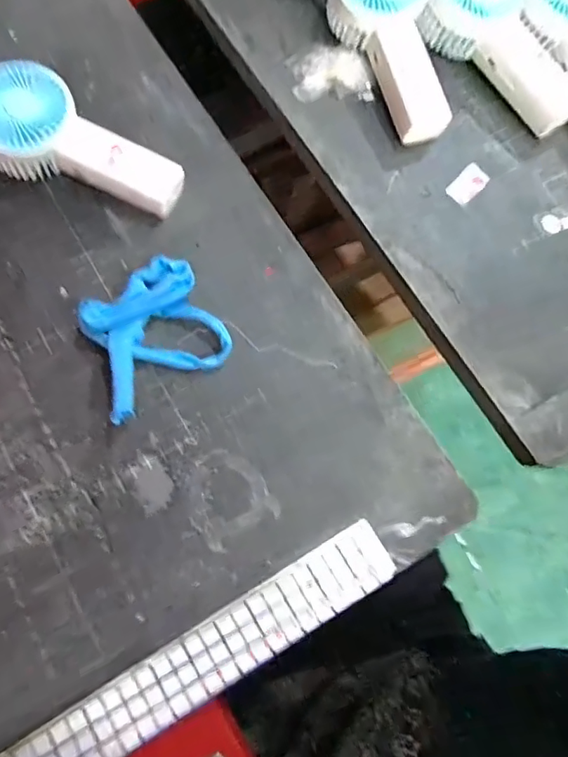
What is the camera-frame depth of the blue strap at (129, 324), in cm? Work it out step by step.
Edge pixels: (109, 413), (232, 341)
Real span across the line of sight ≈ 8.6 cm
Span in pixels = √((232 − 109)² + (413 − 341)²) = 143 px
Focal length ≈ 520 px
Depth = focal length × real span / span in pixels = 520 × 8.6 / 143 = 31.3 cm
